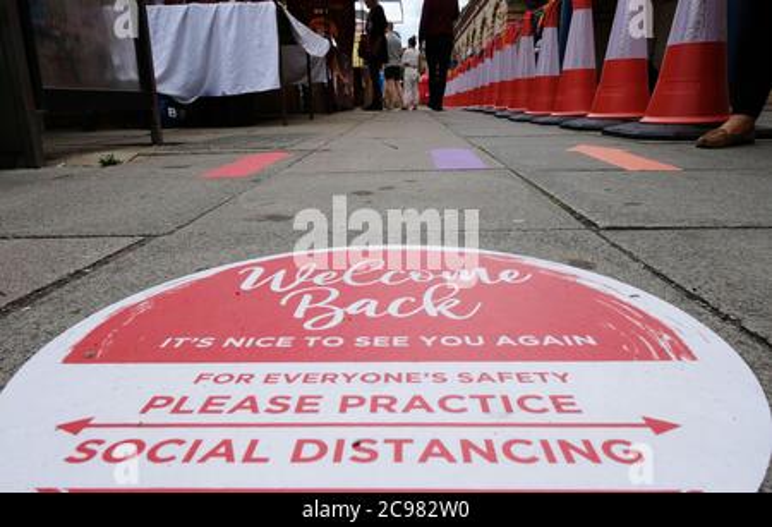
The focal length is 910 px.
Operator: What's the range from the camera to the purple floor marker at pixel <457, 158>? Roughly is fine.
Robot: 322 centimetres
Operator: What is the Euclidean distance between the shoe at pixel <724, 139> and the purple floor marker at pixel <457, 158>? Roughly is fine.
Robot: 93 centimetres
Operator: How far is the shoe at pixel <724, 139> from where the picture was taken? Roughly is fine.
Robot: 316 centimetres
